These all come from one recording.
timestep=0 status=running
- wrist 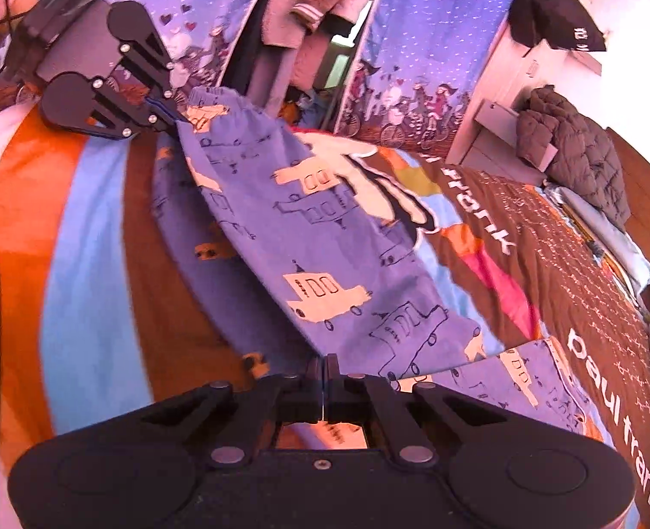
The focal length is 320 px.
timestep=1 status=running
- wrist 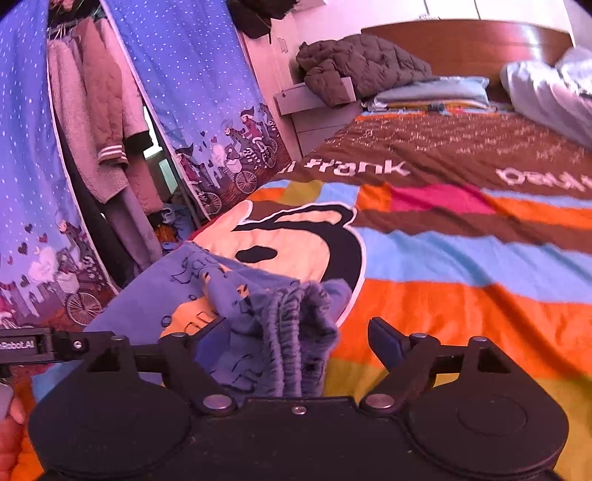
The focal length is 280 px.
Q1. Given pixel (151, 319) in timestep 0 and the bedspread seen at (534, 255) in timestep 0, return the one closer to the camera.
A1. pixel (151, 319) in timestep 0

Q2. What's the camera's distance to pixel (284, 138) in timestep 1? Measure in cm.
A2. 135.3

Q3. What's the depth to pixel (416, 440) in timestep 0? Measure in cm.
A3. 5.8

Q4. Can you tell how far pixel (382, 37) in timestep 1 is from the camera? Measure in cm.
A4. 126.3

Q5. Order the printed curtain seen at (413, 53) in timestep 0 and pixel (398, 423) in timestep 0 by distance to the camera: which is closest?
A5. pixel (398, 423) in timestep 0

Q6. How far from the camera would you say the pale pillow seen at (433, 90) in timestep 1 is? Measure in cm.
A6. 107.1

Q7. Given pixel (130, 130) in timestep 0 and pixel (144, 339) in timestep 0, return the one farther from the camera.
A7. pixel (130, 130) in timestep 0

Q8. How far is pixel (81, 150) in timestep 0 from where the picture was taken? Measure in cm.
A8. 19.2

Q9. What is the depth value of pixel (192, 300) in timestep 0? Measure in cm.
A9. 19.0

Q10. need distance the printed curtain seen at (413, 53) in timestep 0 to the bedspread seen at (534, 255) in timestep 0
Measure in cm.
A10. 73.3

